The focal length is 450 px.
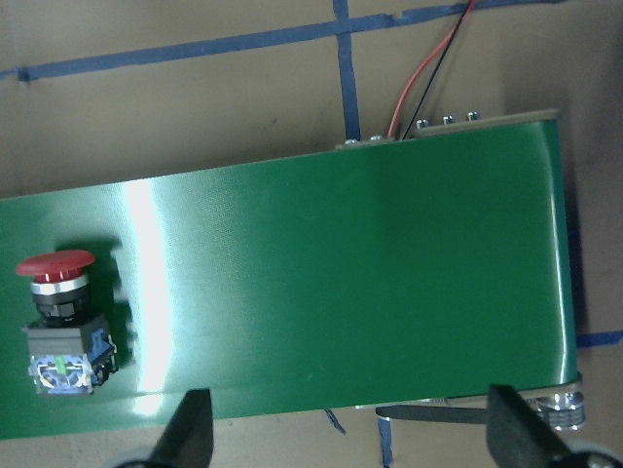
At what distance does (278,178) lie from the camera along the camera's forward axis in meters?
0.258

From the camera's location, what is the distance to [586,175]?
1.029 feet

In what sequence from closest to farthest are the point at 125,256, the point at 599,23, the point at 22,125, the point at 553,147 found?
the point at 553,147, the point at 125,256, the point at 599,23, the point at 22,125

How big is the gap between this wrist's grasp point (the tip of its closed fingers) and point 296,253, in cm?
11.5

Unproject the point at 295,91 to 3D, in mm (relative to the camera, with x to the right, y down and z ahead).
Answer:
(-13, -101, 320)

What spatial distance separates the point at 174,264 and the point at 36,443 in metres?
0.233

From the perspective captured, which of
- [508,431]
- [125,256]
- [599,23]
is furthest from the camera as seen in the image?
[599,23]

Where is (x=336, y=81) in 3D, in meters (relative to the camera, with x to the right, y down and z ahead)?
(0.016, -0.107, 0.318)

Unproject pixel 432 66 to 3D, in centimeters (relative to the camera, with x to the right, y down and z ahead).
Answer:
(8.2, -11.5, 31.3)

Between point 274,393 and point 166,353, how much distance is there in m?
0.069

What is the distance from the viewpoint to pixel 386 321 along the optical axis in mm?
263

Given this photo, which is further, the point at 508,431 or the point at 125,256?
the point at 125,256

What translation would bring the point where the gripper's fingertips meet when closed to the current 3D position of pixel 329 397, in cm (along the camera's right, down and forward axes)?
(-0.2, 3.9, 10.8)

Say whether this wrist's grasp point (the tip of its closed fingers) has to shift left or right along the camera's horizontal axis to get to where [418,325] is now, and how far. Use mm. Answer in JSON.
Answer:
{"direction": "right", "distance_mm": 49}

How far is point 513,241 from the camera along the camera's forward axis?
0.253m

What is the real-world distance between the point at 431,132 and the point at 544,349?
0.456ft

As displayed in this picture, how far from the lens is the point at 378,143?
0.255 m

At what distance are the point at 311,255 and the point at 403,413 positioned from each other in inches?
4.77

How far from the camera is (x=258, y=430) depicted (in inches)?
13.87

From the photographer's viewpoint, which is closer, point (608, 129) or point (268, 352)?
point (268, 352)

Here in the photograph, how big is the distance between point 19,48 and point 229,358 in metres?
0.274

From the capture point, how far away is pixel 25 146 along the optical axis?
0.337 meters

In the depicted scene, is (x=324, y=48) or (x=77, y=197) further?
(x=324, y=48)

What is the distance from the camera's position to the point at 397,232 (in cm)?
25.7

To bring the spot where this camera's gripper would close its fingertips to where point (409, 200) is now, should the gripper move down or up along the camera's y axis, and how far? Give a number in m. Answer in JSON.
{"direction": "up", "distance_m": 0.077}

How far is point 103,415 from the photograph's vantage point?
28.1 cm

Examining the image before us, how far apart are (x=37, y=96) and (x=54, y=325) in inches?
7.11
